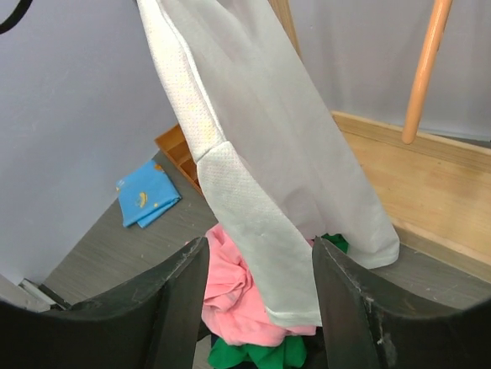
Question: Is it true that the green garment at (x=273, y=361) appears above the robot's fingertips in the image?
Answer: No.

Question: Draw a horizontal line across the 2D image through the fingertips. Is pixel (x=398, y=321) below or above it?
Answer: In the 2D image, pixel (x=398, y=321) is below the fingertips.

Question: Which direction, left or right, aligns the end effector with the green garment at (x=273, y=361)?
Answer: Right.

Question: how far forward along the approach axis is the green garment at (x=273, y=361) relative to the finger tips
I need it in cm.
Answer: 3.9 cm in the pointing direction.

